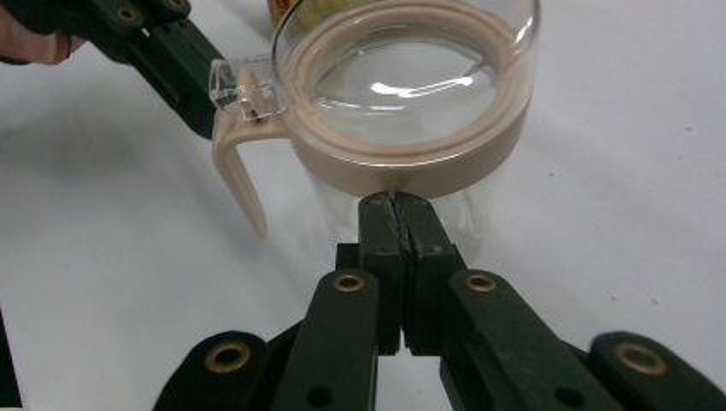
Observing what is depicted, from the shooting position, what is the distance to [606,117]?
21.0 cm

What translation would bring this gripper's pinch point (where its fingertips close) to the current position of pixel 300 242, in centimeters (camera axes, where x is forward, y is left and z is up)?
(8.2, 4.1, -1.3)

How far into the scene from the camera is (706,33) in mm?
235

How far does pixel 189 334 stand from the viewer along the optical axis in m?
0.175

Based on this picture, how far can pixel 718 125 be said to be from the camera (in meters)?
0.197

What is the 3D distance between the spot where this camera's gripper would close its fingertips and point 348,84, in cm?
4.6

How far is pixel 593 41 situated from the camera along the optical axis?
0.246 meters

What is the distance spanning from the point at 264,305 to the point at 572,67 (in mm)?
233

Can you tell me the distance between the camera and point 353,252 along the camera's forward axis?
0.087 metres

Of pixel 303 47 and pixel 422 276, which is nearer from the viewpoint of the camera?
pixel 422 276

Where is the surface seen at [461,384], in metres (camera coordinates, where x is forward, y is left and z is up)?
(0.067, -0.018, -0.033)

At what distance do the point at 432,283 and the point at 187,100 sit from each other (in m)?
0.131

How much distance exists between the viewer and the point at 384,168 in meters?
0.095

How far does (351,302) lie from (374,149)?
0.150 ft

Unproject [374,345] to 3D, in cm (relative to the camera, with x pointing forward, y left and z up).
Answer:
(5.6, -0.2, -2.1)

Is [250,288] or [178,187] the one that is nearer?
[250,288]

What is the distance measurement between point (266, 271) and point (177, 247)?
56 mm

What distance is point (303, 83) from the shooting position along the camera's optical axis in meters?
0.108

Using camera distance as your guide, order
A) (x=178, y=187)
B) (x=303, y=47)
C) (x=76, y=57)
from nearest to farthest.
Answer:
(x=303, y=47), (x=178, y=187), (x=76, y=57)

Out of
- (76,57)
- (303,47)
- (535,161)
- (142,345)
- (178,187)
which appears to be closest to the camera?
(303,47)

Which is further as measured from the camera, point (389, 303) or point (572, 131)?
point (572, 131)

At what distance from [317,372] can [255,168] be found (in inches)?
7.50

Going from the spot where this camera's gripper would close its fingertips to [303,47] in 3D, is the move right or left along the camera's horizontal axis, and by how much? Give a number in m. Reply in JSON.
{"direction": "left", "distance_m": 0.027}

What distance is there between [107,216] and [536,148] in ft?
0.831

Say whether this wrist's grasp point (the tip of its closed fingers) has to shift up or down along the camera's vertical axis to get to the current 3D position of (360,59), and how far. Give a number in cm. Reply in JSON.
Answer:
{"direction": "up", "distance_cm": 5.4}

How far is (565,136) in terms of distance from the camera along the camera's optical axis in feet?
0.679

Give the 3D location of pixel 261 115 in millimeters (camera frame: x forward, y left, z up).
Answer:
(107, 29, 26)
